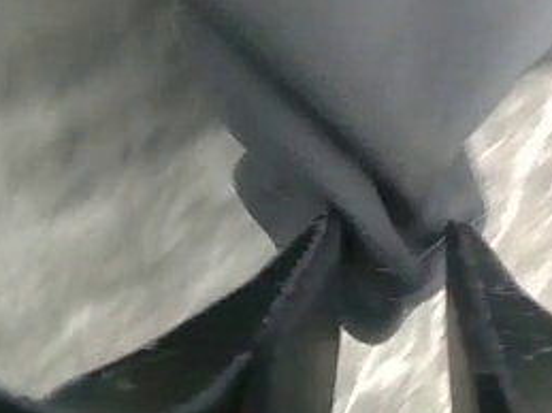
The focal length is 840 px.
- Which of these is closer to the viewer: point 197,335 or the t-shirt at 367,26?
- Point 197,335.
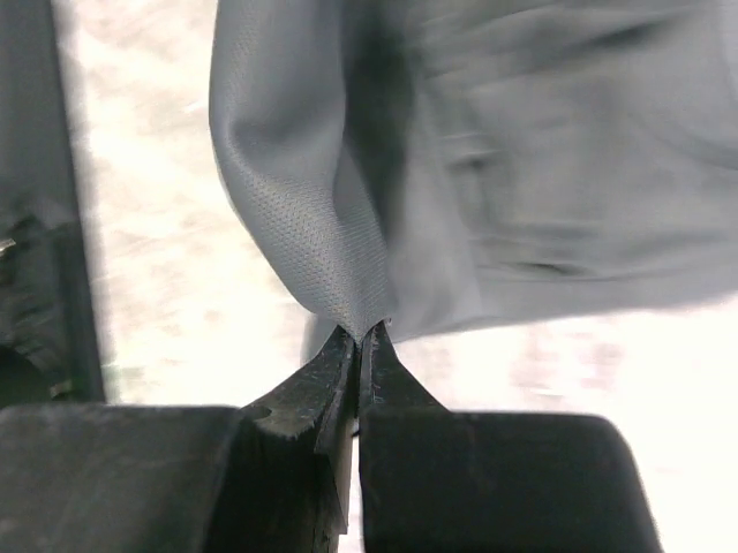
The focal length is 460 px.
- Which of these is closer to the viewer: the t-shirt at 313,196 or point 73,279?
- The t-shirt at 313,196.
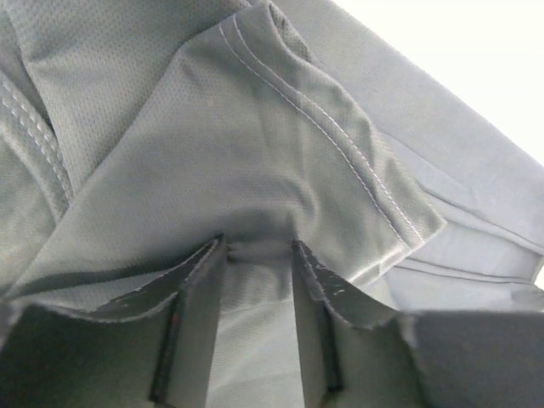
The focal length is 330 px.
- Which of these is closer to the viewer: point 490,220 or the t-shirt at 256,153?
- The t-shirt at 256,153.
